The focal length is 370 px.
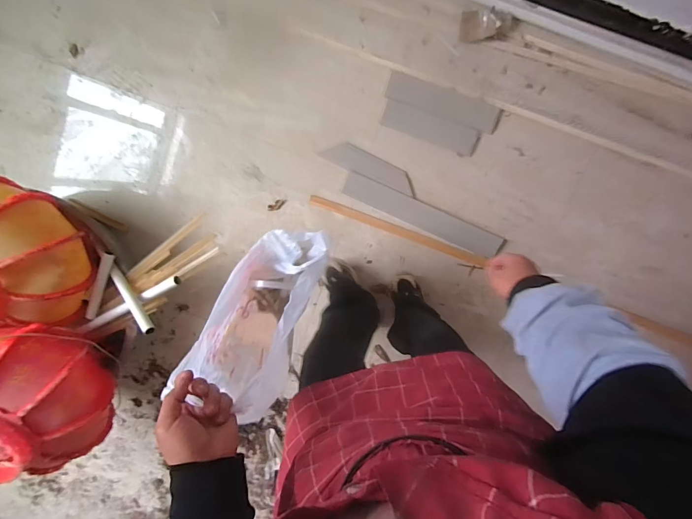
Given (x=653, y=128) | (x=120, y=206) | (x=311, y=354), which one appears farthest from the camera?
(x=120, y=206)

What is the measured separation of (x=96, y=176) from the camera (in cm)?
119.2

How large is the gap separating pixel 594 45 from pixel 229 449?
1241 millimetres

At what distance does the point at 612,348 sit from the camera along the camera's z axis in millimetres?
356

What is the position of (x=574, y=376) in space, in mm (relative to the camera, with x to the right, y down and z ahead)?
(222, 115, 363)

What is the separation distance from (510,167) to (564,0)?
42.7 centimetres

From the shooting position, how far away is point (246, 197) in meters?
1.145

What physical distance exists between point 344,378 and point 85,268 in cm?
80.3

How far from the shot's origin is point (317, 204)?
1126 mm

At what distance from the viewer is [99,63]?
3.719 feet

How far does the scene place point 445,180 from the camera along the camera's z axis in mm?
1104

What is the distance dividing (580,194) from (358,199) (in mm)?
643

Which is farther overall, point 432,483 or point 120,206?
point 120,206

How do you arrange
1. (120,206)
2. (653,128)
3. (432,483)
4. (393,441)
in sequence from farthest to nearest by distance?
(120,206), (653,128), (393,441), (432,483)

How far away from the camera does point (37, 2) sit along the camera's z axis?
3.657 feet

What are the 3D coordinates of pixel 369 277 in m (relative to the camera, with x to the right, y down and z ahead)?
(0.073, 0.057, 1.152)

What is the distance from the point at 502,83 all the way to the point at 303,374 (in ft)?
3.121

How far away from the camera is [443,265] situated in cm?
112.6

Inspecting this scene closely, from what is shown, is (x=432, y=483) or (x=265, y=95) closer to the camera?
(x=432, y=483)

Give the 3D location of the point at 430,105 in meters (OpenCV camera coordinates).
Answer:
(0.242, -0.442, 1.070)

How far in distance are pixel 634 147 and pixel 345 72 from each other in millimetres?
843

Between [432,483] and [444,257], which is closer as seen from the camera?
[432,483]

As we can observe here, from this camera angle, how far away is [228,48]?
42.70 inches
